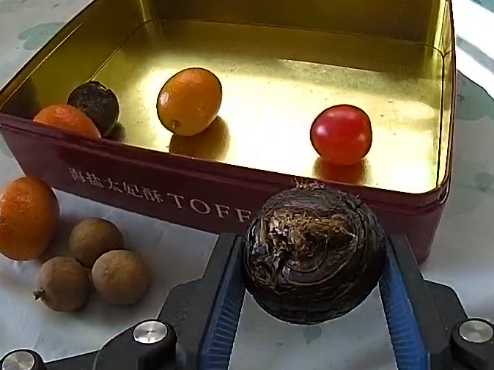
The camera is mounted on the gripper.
(1) If the red tomato-like fruit at <341, 131> is dragged toward the orange at <23, 217>, which side of the red tomato-like fruit at <341, 131> trails, right or left?
Solution: Right.
(2) Which direction, right or left, would the orange at <23, 217> need to go to end up on the other side of the red tomato-like fruit at <341, 131> as seen by the camera?
Solution: Right.
